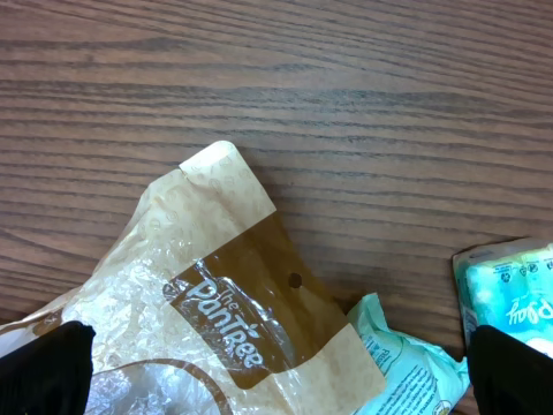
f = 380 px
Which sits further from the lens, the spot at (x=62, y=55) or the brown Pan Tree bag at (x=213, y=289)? The spot at (x=62, y=55)
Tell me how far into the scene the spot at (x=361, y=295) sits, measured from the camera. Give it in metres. 0.213 metres
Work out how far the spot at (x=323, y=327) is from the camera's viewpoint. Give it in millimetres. 181 millimetres
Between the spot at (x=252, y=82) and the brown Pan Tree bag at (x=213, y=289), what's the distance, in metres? 0.111 metres
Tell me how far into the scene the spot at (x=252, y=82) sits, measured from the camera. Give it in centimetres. 20.4 centimetres
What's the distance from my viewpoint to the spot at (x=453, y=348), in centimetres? 21.6 centimetres
